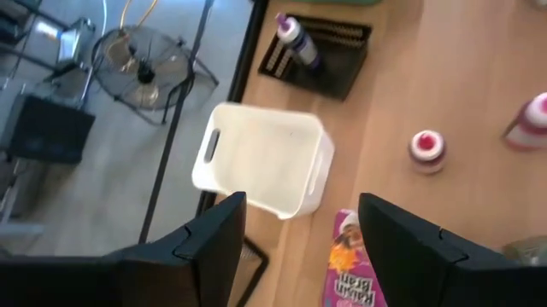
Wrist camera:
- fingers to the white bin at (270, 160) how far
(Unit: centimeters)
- Roughly 35.5 centimeters.
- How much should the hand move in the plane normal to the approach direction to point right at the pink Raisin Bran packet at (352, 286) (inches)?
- 3.1 inches right and 7.9 inches down.
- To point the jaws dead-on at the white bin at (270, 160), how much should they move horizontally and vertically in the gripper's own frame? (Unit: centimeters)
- 2.1 centimeters left and 11.0 centimeters down.
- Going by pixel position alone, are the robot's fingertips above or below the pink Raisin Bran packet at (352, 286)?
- Above.
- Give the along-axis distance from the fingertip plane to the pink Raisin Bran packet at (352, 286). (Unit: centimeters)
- Roughly 15.7 centimeters.
